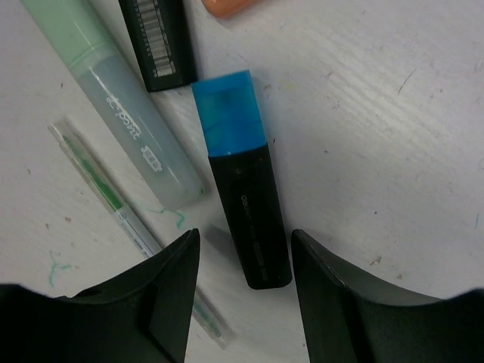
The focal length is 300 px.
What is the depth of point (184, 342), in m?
0.111
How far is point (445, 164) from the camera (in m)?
0.132
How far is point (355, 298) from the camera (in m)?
0.066
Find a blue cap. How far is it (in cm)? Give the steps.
Location: (225, 101)
Endpoints: (220, 77), (238, 153)
Size in pixels = sqrt((238 - 220)^2 + (153 - 77)^2) = 78 px
True size ≈ 3.1 cm
Depth = focal length * true size / size in pixels = 300 * 3.1 / 78 = 11.9 cm
